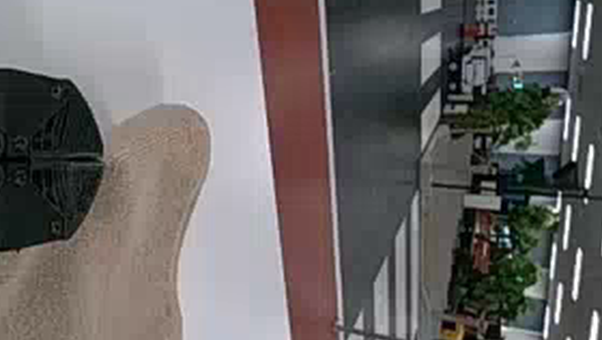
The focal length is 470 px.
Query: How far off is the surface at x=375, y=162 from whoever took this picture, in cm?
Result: 448.1
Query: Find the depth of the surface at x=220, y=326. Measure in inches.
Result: 17.3
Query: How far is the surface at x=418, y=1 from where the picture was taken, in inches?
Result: 234.6
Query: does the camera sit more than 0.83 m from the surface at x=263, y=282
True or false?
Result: False
